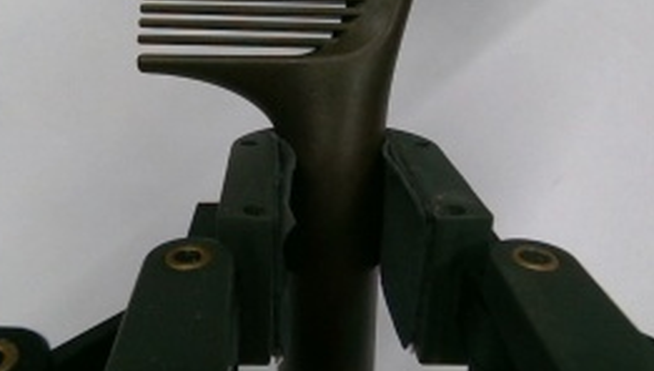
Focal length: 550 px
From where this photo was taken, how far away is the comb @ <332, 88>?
9.2 cm
